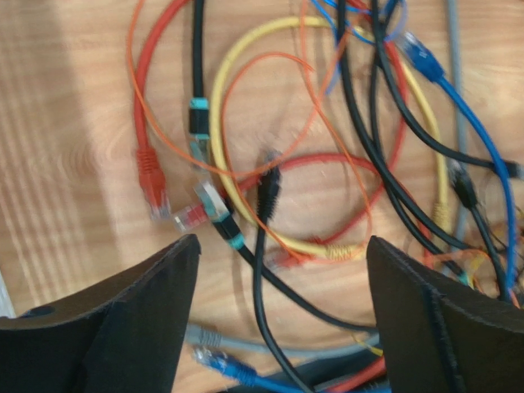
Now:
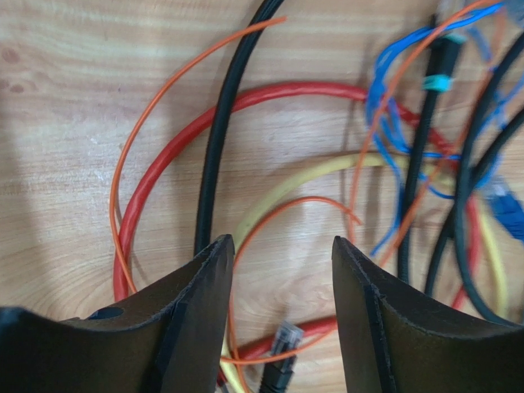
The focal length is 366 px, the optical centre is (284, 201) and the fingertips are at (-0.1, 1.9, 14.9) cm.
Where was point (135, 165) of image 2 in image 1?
[143, 30]
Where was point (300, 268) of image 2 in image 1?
[274, 113]
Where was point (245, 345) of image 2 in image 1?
[242, 180]
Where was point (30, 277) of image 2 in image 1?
[71, 119]
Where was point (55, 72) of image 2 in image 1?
out of view
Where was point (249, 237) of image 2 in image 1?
[231, 87]
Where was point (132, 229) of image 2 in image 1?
[143, 80]
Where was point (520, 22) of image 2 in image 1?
out of view
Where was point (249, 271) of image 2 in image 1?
[235, 115]
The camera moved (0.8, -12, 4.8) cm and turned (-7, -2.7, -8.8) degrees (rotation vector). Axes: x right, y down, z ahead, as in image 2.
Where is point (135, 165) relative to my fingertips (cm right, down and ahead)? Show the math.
Match in image 1: (143, 30)
Lens distortion: small
Without the rotation = (143, 30) rotated by (7, 2.7, 8.8) degrees = (186, -45)
Parallax in y = -45 − 165 = -210 px
Pixels from centre = -45 − 201 = -246 px
Depth = (focal length × move down − pixels from centre × move ahead) / parallax = (366 × (-12) − (-246) × 4.8) / (-210) = (-4392 − (-1180.8)) / (-210) = -3211.2 / (-210) = 15.3 cm
Right of the camera = (x − centre x) × depth / focal length = (135 − 284) × 15.3 / 366 = -6.2 cm
Down from the camera = (y − centre y) × depth / focal length = (165 − 201) × 15.3 / 366 = -1.5 cm
Offset = (right, down, depth) − fingertips = (-6.2, -1.5, 15.3) − (-0.1, 1.9, 14.9) = (-6.1, -3.4, 0.4) cm
Would the fingertips close on that exact spot? no
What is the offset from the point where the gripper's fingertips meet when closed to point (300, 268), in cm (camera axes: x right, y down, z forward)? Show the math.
Match in image 1: (274, 113)
Lens distortion: small
Without the rotation = (274, 113) rotated by (7, 2.7, 8.8) degrees = (309, 65)
Parallax in y = 65 − 268 = -203 px
Pixels from centre = 65 − 201 = -136 px
Depth = (focal length × move down − pixels from centre × move ahead) / parallax = (366 × (-12) − (-136) × 4.8) / (-203) = (-4392 − (-652.8)) / (-203) = -3739.2 / (-203) = 18.4 cm
Right of the camera = (x − centre x) × depth / focal length = (300 − 284) × 18.4 / 366 = 0.8 cm
Down from the camera = (y − centre y) × depth / focal length = (268 − 201) × 18.4 / 366 = 3.4 cm
Offset = (right, down, depth) − fingertips = (0.8, 3.4, 18.4) − (-0.1, 1.9, 14.9) = (0.9, 1.5, 3.5) cm
Would the fingertips close on that exact spot? no
